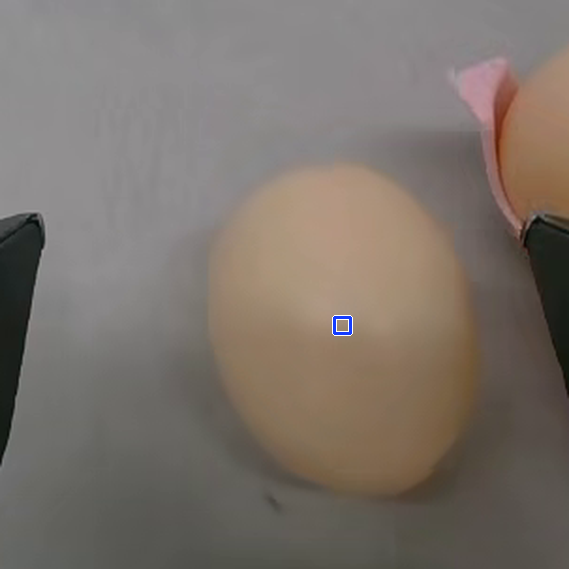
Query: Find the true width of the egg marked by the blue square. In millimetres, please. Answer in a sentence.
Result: The egg marked by the blue square is approximately 35 millimetres in width.
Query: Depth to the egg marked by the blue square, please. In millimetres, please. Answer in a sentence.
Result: Measured from the camera, the egg marked by the blue square is 93 millimetres away.
